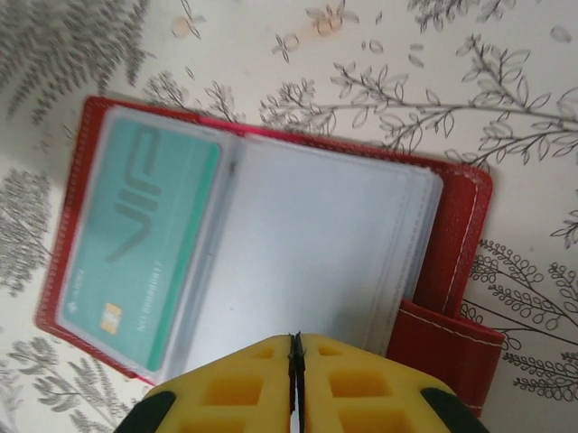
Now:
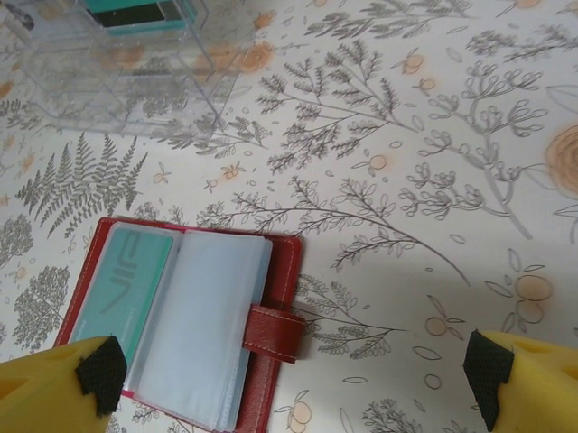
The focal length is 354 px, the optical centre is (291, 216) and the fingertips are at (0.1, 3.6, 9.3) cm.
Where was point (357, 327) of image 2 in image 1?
out of view
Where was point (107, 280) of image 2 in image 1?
[111, 209]
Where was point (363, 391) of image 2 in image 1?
out of view
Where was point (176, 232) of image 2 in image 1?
[226, 134]
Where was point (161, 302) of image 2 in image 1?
[206, 260]
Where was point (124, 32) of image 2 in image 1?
out of view
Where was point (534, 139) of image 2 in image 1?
out of view
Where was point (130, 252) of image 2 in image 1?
[145, 163]
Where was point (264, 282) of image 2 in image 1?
[422, 258]
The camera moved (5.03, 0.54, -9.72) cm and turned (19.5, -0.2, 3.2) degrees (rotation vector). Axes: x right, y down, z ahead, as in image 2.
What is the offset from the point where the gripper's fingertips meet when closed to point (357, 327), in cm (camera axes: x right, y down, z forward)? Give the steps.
Match in image 1: out of view, so can't triangulate
Depth ~ 16.7 cm
Right of the camera = (x - centre x) * depth / focal length = (357 - 291) * 16.7 / 354 = 3.1 cm
Down from the camera = (y - centre y) * depth / focal length = (327 - 216) * 16.7 / 354 = 5.2 cm
From the fingertips = (right, down, depth) - fingertips = (3.1, 5.2, 16.7) - (0.1, 3.6, 9.3) = (3.0, 1.6, 7.4) cm
Between the fingers? no
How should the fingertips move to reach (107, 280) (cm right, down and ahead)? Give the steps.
Match in image 1: (111, 209)
Lens distortion: small
Corrected for the turn = (111, 209) rotated by (-19.5, 0.2, -3.2) degrees = (105, 344)
Parallax in y = 344 - 280 = 64 px
Pixels from centre = 344 - 216 = 128 px
Depth = (focal length * move down - pixels from centre * move ahead) / parallax = (354 * 0.54 - 128 * (-9.72)) / 64 = (191.16 - (-1244.16)) / 64 = 1435.32 / 64 = 22.4 cm
Right of the camera = (x - centre x) * depth / focal length = (107 - 291) * 22.4 / 354 = -11.6 cm
Down from the camera = (y - centre y) * depth / focal length = (280 - 216) * 22.4 / 354 = 4.0 cm
From the fingertips = (right, down, depth) - fingertips = (-11.6, 4.0, 22.4) - (0.1, 3.6, 9.3) = (-11.7, 0.4, 13.1) cm
Between the fingers? no
